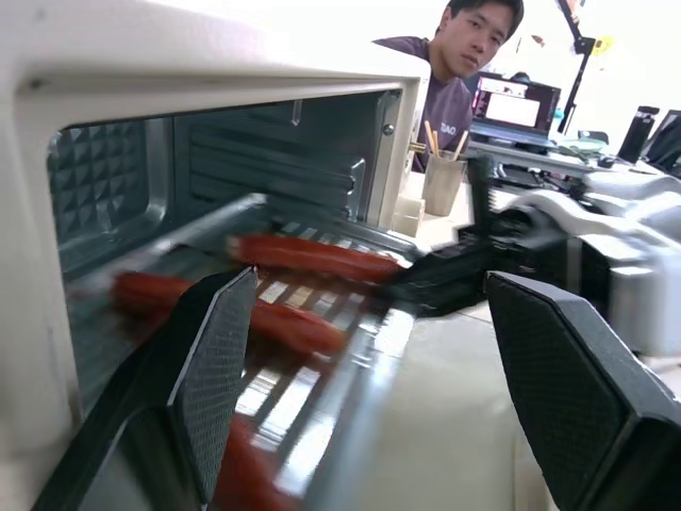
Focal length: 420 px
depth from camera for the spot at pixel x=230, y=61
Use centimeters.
About 9.5 centimeters
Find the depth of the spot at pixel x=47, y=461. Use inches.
About 2.7 inches
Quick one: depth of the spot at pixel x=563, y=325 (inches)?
About 2.8 inches
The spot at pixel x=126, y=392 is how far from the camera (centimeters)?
About 6.4 centimeters
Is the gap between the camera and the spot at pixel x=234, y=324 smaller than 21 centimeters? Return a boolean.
True
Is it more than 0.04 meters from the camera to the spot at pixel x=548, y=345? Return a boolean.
True
